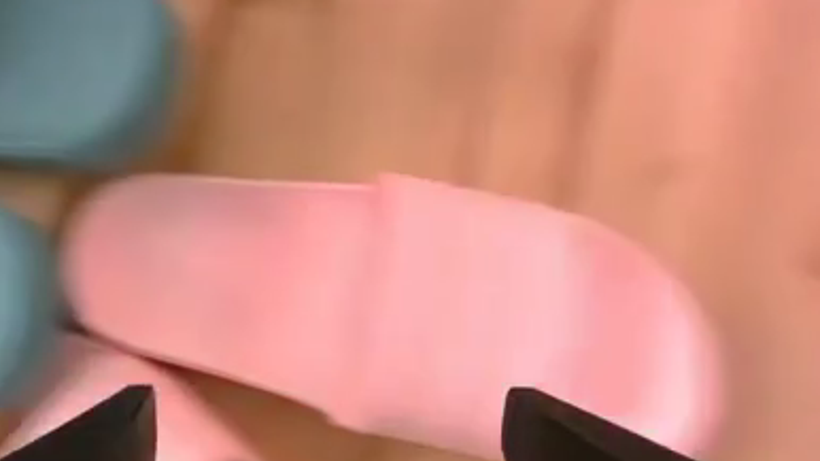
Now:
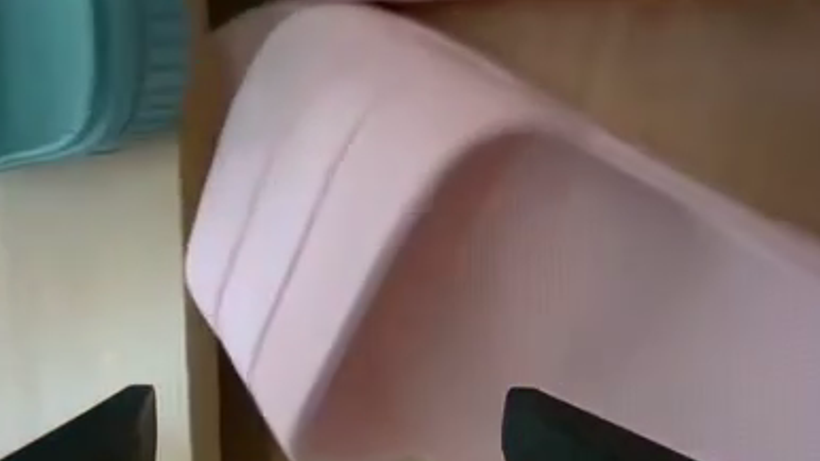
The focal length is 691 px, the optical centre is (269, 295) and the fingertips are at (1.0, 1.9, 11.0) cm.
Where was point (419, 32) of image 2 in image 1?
[190, 391]
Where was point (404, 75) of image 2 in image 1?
[184, 414]
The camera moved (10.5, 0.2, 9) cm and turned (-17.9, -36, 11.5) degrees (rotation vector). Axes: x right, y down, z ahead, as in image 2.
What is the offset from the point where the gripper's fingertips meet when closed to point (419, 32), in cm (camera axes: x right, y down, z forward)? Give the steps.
Same point in image 1: (190, 391)
Lens distortion: small
Without the rotation = (190, 391) rotated by (17.9, 36, -11.5) degrees = (662, 131)
Disparity in x = 662 - 419 = 243 px
Pixels from centre = 662 - 269 = 393 px
Depth = (focal length * move right - pixels from centre * move ahead) / disparity = (691 * 10.5 - 393 * 9) / 243 = (7255.5 - 3537) / 243 = 3718.5 / 243 = 15.3 cm
Right of the camera = (x - centre x) * depth / focal length = (419 - 269) * 15.3 / 691 = 3.3 cm
Down from the camera = (y - centre y) * depth / focal length = (32 - 295) * 15.3 / 691 = -5.8 cm
From the fingertips = (right, down, depth) - fingertips = (3.3, -5.8, 15.3) - (1.0, 1.9, 11.0) = (2.3, -7.7, 4.3) cm
Would closing now pinch that exact spot? no
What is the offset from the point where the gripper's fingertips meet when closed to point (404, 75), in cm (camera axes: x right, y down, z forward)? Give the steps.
Same point in image 1: (184, 414)
Lens distortion: small
Without the rotation = (184, 414) rotated by (17.9, 36, -11.5) degrees = (658, 158)
Disparity in x = 658 - 404 = 254 px
Pixels from centre = 658 - 269 = 389 px
Depth = (focal length * move right - pixels from centre * move ahead) / disparity = (691 * 10.5 - 389 * 9) / 254 = (7255.5 - 3501) / 254 = 3754.5 / 254 = 14.8 cm
Right of the camera = (x - centre x) * depth / focal length = (404 - 269) * 14.8 / 691 = 2.9 cm
Down from the camera = (y - centre y) * depth / focal length = (75 - 295) * 14.8 / 691 = -4.7 cm
From the fingertips = (right, down, depth) - fingertips = (2.9, -4.7, 14.8) - (1.0, 1.9, 11.0) = (1.9, -6.6, 3.8) cm
Would closing now pinch that exact spot? no
